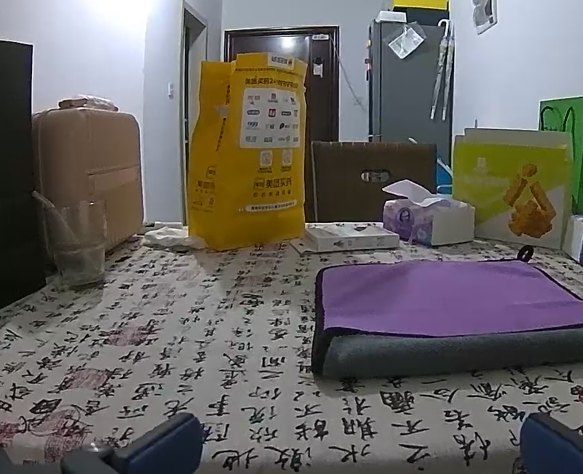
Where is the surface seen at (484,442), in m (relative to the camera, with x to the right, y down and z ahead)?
(0.106, 0.114, 0.246)

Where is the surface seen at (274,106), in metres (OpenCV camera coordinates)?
(-0.030, -0.202, 0.758)

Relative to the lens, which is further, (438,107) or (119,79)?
(438,107)

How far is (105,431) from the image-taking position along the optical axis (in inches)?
10.94

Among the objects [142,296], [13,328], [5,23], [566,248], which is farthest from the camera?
[5,23]

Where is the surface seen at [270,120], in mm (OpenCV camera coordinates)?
(-36, -181, 762)

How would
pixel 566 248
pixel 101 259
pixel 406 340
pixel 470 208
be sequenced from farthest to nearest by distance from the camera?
pixel 470 208
pixel 566 248
pixel 101 259
pixel 406 340

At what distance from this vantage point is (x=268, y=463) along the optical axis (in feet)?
0.814

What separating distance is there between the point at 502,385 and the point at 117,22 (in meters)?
3.230

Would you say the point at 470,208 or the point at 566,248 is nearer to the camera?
the point at 566,248

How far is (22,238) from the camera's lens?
1.864ft

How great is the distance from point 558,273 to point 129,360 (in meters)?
0.533

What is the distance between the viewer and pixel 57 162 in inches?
25.17

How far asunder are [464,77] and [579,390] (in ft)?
9.966

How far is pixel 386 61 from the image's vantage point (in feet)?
10.873

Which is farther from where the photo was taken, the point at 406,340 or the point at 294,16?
the point at 294,16

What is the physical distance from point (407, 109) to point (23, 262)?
316.2cm

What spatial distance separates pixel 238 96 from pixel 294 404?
554 millimetres

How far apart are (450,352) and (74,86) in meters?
3.207

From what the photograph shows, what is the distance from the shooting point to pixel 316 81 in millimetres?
5036

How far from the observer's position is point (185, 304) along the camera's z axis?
0.524 meters

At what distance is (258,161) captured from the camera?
2.517 ft

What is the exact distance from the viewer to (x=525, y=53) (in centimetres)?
193.2
